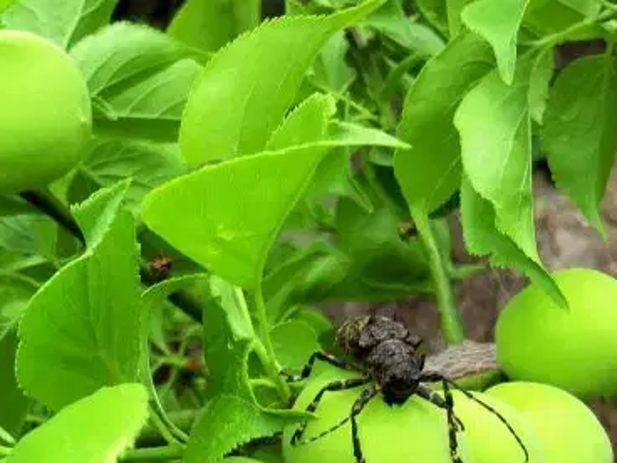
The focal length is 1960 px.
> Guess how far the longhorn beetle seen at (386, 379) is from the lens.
322 millimeters
